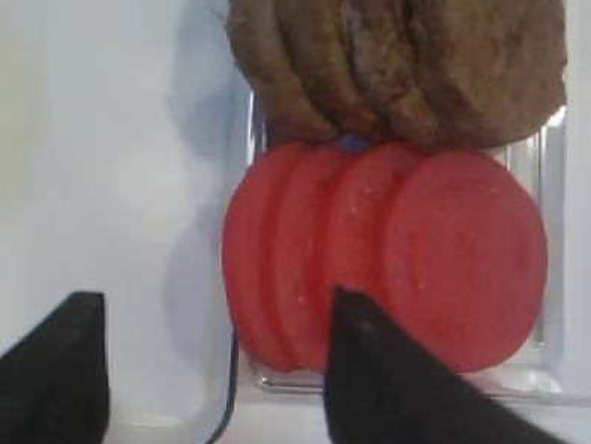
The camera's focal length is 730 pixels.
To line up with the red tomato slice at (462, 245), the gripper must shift right.
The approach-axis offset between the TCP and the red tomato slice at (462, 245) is 13.8 centimeters.
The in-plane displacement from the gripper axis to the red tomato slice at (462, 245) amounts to 9.1 centimeters right and 4.7 centimeters down.
